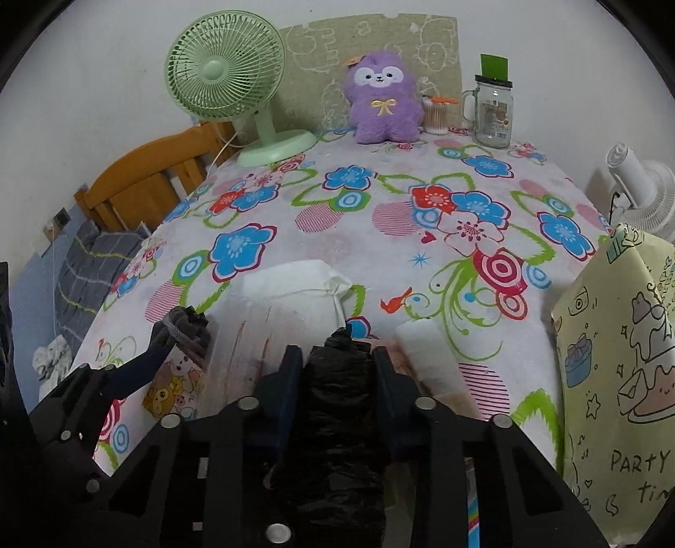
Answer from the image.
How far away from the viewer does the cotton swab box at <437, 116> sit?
About 15.7 inches.
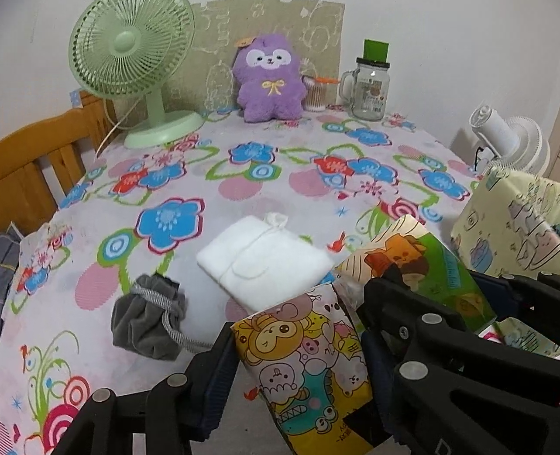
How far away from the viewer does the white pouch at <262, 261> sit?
About 7.6 inches.
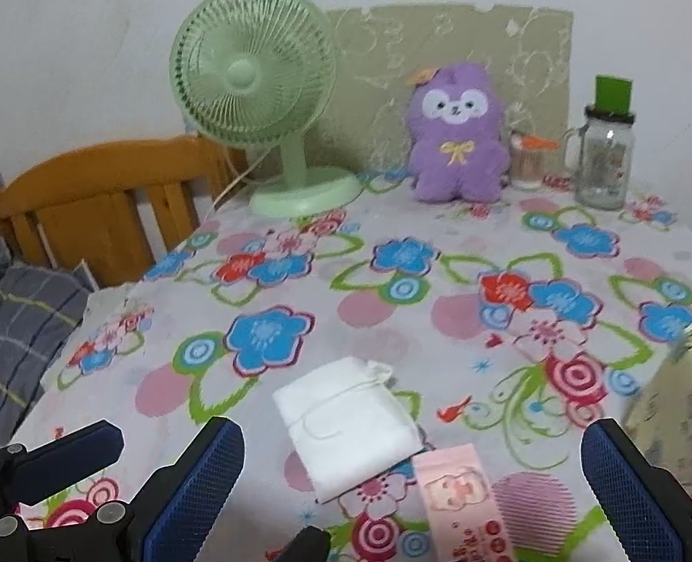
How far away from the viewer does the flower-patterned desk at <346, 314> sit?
About 15.0 inches.
